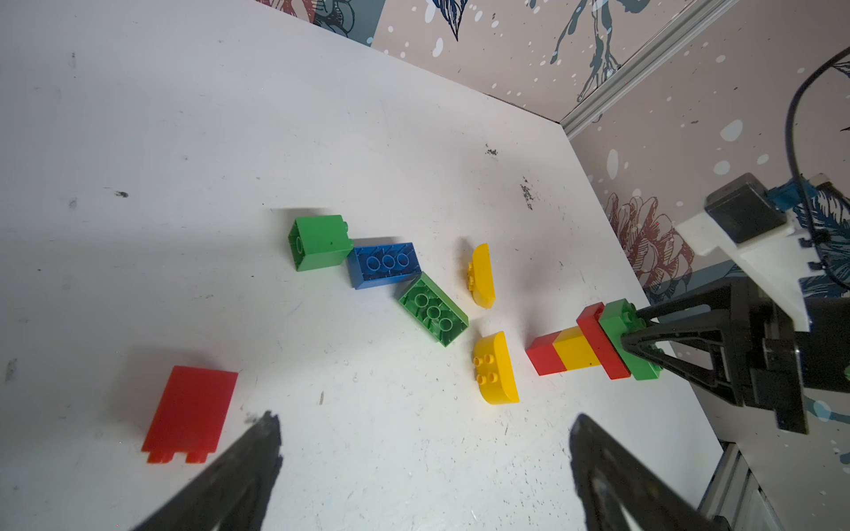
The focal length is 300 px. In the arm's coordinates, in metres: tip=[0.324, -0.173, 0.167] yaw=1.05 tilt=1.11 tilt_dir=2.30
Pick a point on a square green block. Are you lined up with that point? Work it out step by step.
Square green block: pixel (319, 240)
Where the gripper would land if lowered straight down: (304, 443)
Gap right in the picture ≈ -0.023 m (measured parallel to the ground, though from here the point appears right of the landing spot)
Gap up in the picture ≈ 0.129 m
Picture right, in the arm's axes = (cos(yaw), sin(yaw)) = (cos(1.05), sin(1.05)) = (0.498, 0.867)
Picture up, in the arm's axes = (-sin(yaw), cos(yaw)) = (-0.867, 0.498)
Move = gap right × picture right + gap up × picture up = -0.023 × (0.498, 0.867) + 0.129 × (-0.867, 0.498) = (-0.123, 0.044) m
Goal = tip + move = (0.324, -0.173) + (-0.123, 0.044) = (0.201, -0.129) m
Distance to move = √((-0.123)² + 0.044²) = 0.131 m
Lined up (within 0.02 m)? 0.131 ≥ 0.02, so no
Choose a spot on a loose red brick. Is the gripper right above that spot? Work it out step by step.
Loose red brick: pixel (190, 409)
Where the gripper would land if lowered straight down: (304, 443)
Gap right in the picture ≈ -0.069 m
Gap up in the picture ≈ 0.012 m
Picture right, in the arm's axes = (cos(yaw), sin(yaw)) = (cos(1.05), sin(1.05)) = (0.498, 0.867)
Picture up, in the arm's axes = (-sin(yaw), cos(yaw)) = (-0.867, 0.498)
Move = gap right × picture right + gap up × picture up = -0.069 × (0.498, 0.867) + 0.012 × (-0.867, 0.498) = (-0.045, -0.054) m
Goal = tip + move = (0.324, -0.173) + (-0.045, -0.054) = (0.279, -0.227) m
Distance to move = √((-0.045)² + (-0.054)²) = 0.070 m
Lined up (within 0.02 m)? 0.070 ≥ 0.02, so no
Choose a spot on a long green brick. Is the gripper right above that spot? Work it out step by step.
Long green brick: pixel (432, 309)
Where the gripper would land if lowered straight down: (304, 443)
Gap right in the picture ≈ 0.093 m
Gap up in the picture ≈ 0.104 m
Picture right, in the arm's axes = (cos(yaw), sin(yaw)) = (cos(1.05), sin(1.05)) = (0.498, 0.867)
Picture up, in the arm's axes = (-sin(yaw), cos(yaw)) = (-0.867, 0.498)
Move = gap right × picture right + gap up × picture up = 0.093 × (0.498, 0.867) + 0.104 × (-0.867, 0.498) = (-0.044, 0.132) m
Goal = tip + move = (0.324, -0.173) + (-0.044, 0.132) = (0.280, -0.041) m
Distance to move = √((-0.044)² + 0.132²) = 0.139 m
Lined up (within 0.02 m)? 0.139 ≥ 0.02, so no
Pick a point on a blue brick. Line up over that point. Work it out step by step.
Blue brick: pixel (384, 263)
Where the gripper would land if lowered straight down: (304, 443)
Gap right in the picture ≈ 0.038 m
Gap up in the picture ≈ 0.133 m
Picture right, in the arm's axes = (cos(yaw), sin(yaw)) = (cos(1.05), sin(1.05)) = (0.498, 0.867)
Picture up, in the arm's axes = (-sin(yaw), cos(yaw)) = (-0.867, 0.498)
Move = gap right × picture right + gap up × picture up = 0.038 × (0.498, 0.867) + 0.133 × (-0.867, 0.498) = (-0.096, 0.099) m
Goal = tip + move = (0.324, -0.173) + (-0.096, 0.099) = (0.228, -0.074) m
Distance to move = √((-0.096)² + 0.099²) = 0.138 m
Already lined up (within 0.02 m)? 0.138 ≥ 0.02, so no
